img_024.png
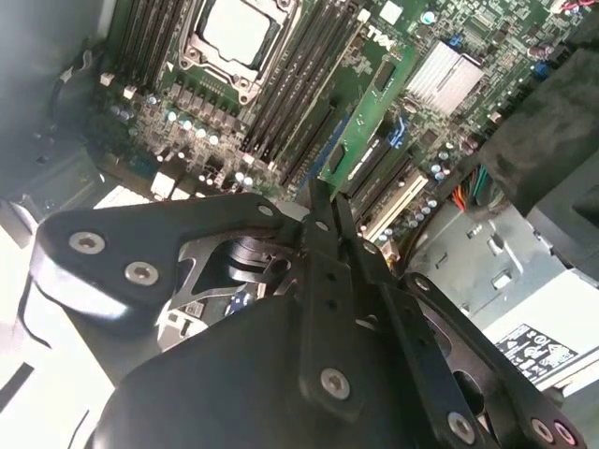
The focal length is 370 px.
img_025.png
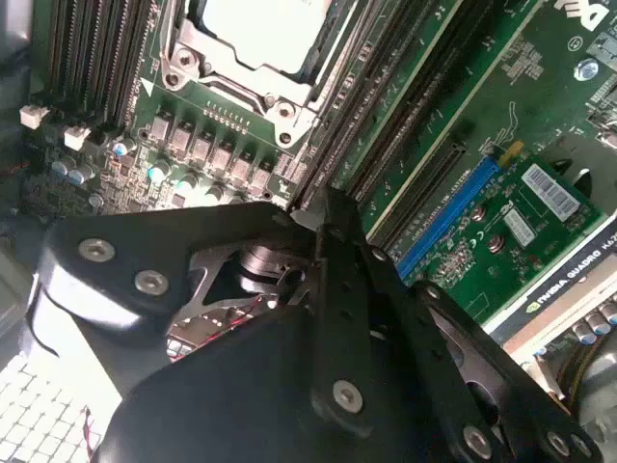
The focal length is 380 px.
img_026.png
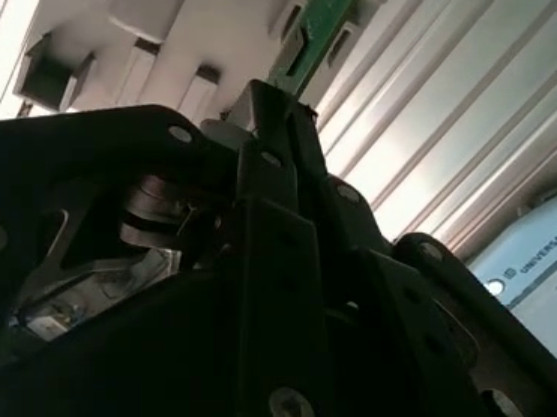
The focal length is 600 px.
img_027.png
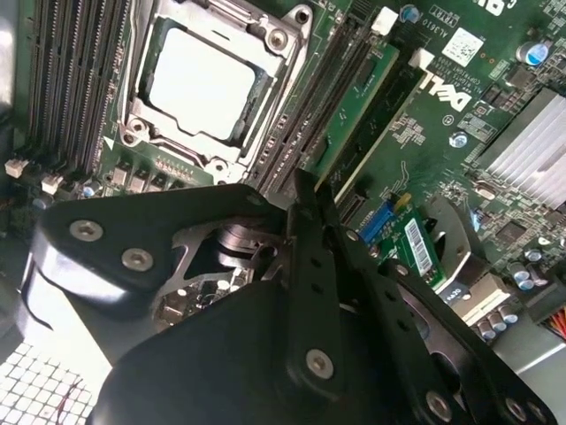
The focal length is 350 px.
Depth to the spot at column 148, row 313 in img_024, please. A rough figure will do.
3 inches
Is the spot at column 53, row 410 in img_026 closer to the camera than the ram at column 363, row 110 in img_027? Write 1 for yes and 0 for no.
1
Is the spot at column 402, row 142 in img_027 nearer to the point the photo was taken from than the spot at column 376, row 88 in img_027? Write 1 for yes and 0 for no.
0
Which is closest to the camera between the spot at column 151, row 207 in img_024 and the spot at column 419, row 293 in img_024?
The spot at column 151, row 207 in img_024
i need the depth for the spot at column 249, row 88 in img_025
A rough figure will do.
6 inches
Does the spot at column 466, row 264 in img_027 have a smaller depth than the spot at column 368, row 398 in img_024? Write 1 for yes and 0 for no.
0
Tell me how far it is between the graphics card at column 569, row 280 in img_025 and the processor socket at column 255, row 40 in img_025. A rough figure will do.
6 inches
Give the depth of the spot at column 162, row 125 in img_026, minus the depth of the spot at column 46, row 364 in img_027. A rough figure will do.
-3 inches
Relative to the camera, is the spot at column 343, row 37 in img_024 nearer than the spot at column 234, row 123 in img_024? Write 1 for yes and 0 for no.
1
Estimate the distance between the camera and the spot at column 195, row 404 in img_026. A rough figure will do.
3 inches
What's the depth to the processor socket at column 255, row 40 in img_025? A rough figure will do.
6 inches
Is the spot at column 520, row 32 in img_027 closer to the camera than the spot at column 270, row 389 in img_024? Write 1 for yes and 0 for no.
0
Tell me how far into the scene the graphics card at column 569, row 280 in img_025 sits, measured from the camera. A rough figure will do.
5 inches
